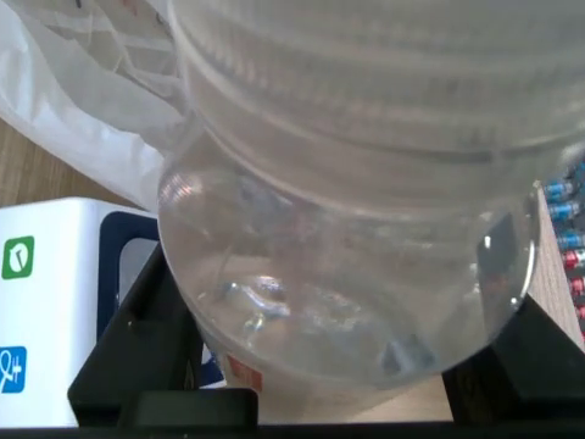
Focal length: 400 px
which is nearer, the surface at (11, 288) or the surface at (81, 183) the surface at (11, 288)
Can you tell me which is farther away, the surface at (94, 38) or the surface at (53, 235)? the surface at (94, 38)
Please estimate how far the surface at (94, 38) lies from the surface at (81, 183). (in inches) approx. 4.3 inches
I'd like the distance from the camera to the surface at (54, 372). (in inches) approx. 5.8 inches
